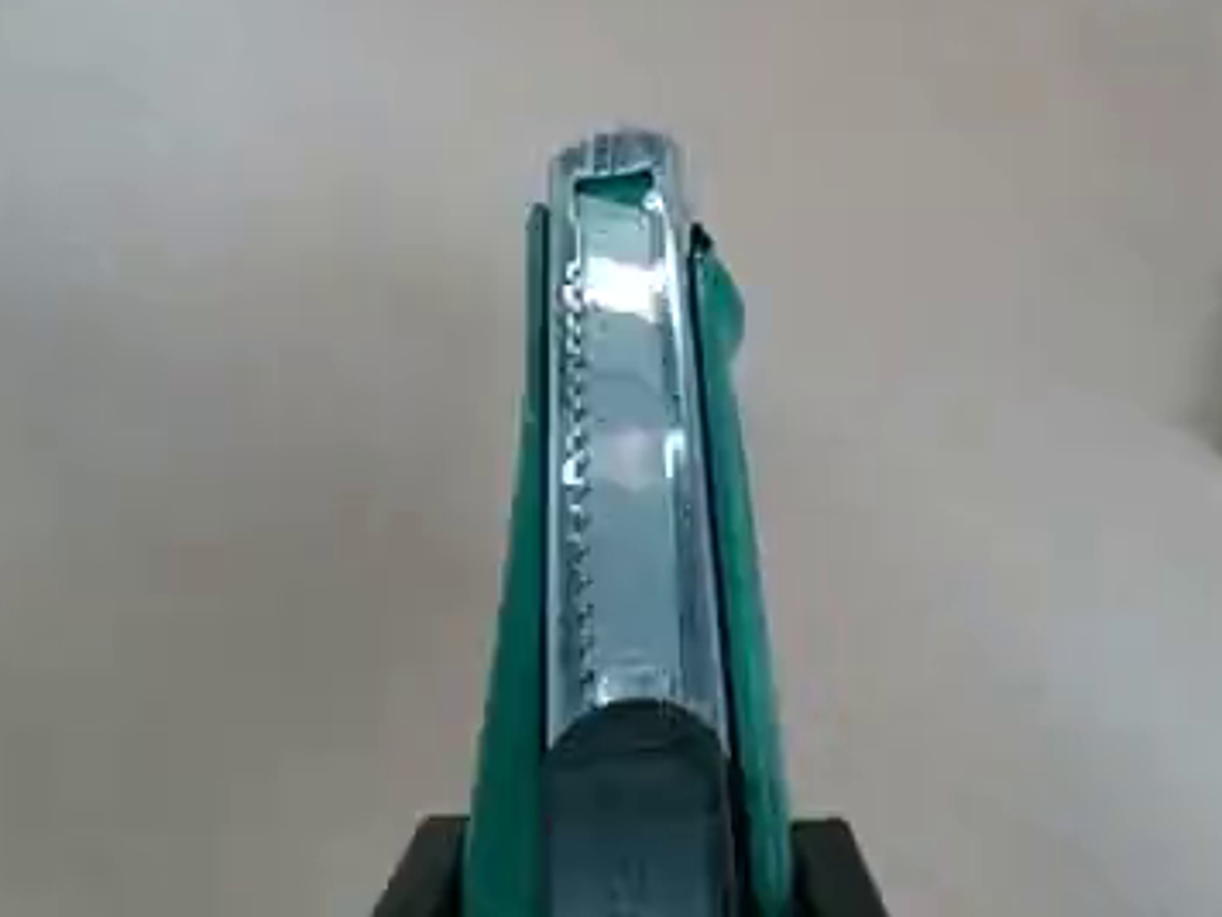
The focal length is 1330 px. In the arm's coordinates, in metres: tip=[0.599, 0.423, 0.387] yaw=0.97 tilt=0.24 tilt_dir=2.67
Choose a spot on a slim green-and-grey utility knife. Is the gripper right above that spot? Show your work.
Slim green-and-grey utility knife: pixel (643, 564)
Going straight down, the gripper lands at: (649, 866)
Gap right in the image ≈ -0.001 m
Gap up in the image ≈ 0.035 m
Image right, in the arm's axes = (cos(yaw), sin(yaw)) = (cos(0.97), sin(0.97)) = (0.565, 0.825)
Image up, in the arm's axes = (-sin(yaw), cos(yaw)) = (-0.825, 0.565)
Move = gap right × image right + gap up × image up = -0.001 × (0.565, 0.825) + 0.035 × (-0.825, 0.565) = (-0.029, 0.019) m
Target = tip + move = (0.599, 0.423) + (-0.029, 0.019) = (0.570, 0.442) m
Distance to move = √((-0.029)² + 0.019²) = 0.035 m
Lined up (within 0.02 m)? 0.035 ≥ 0.02, so no
